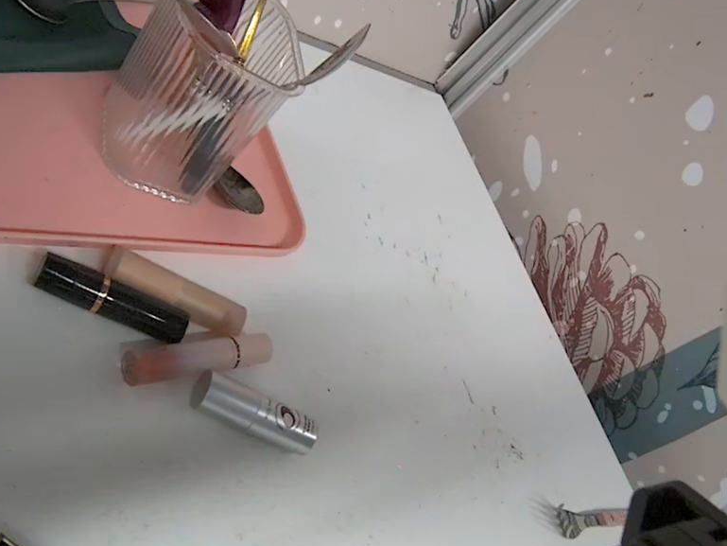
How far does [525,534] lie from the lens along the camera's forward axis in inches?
19.83

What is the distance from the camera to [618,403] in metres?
0.754

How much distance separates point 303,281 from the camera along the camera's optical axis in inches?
18.96

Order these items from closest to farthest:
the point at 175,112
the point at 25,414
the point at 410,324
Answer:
the point at 25,414 < the point at 175,112 < the point at 410,324

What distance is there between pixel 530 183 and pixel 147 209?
55.7 cm

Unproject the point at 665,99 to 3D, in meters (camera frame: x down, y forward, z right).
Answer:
(-0.182, 0.720, 0.345)

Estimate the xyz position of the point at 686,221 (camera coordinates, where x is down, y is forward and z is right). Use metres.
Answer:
(-0.052, 0.703, 0.366)

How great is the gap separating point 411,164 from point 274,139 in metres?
0.189

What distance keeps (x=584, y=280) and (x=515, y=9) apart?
1.087 feet

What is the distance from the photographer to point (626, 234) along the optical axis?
0.751 m

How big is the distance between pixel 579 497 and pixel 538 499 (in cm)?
7.2

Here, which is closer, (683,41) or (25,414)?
(25,414)

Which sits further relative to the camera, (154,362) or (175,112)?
(175,112)

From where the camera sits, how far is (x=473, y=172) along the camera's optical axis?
789mm

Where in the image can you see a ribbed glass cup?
(193, 109)

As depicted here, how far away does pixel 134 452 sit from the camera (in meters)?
0.328

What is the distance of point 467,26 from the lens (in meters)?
0.856

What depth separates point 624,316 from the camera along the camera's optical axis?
2.463ft
